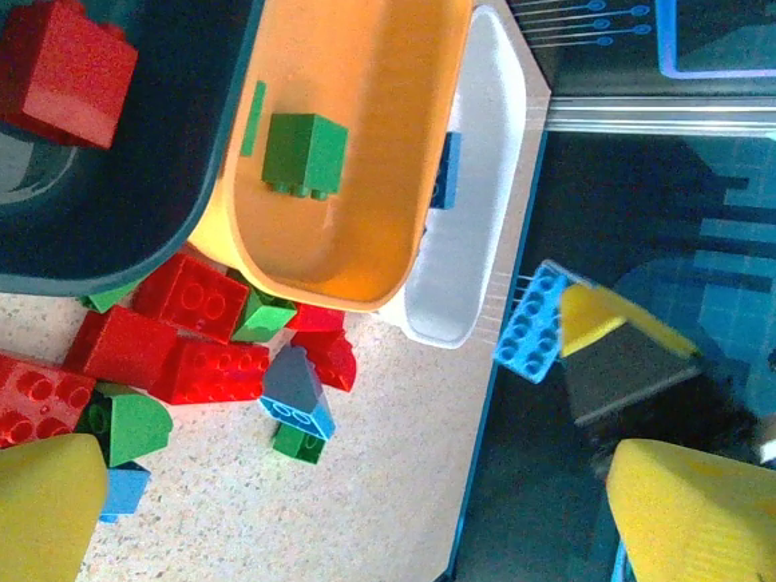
Prompt: What distance is the blue brick at [292, 399] from the robot's fingertips? (in centimeters) Format: JSON
Response: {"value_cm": 22.4}

